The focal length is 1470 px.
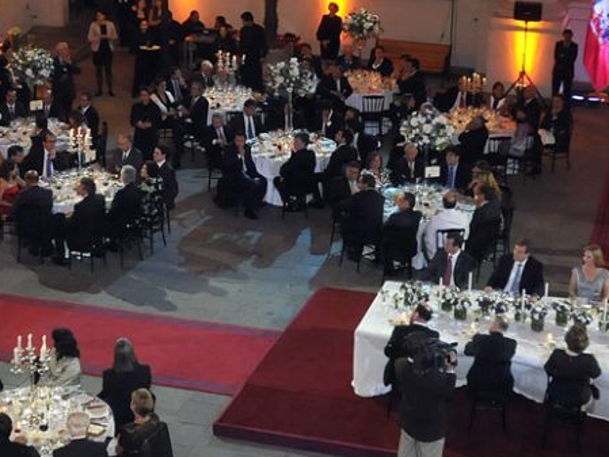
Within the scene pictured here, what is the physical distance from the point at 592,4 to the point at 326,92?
6265 millimetres

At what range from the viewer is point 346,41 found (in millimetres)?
24625

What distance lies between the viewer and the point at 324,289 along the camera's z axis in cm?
1558

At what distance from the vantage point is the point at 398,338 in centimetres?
1225

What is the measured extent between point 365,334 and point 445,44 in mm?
14074

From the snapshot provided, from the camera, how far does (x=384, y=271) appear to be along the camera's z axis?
15948 mm

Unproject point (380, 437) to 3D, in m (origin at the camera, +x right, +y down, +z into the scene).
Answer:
(0.63, 1.74, 12.26)

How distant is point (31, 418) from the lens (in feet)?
35.9

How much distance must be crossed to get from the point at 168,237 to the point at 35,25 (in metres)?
11.9

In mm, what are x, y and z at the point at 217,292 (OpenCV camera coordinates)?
(-921, 676, 15566)

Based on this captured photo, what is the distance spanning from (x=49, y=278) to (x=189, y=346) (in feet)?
7.78

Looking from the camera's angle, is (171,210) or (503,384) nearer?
(503,384)

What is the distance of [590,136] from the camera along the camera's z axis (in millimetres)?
22015

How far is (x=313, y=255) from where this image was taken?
16.7 m

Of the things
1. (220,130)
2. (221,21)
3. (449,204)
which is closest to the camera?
(449,204)

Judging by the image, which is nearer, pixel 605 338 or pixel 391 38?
pixel 605 338

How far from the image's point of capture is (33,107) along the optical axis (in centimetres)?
1904

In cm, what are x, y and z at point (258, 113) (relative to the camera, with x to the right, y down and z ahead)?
(-62, -154, 1962)

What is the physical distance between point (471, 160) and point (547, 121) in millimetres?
2105

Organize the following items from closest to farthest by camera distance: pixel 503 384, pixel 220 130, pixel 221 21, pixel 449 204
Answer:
pixel 503 384, pixel 449 204, pixel 220 130, pixel 221 21

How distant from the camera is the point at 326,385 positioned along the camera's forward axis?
13216 mm

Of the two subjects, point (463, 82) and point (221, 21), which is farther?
point (221, 21)

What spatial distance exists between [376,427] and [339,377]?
105 cm
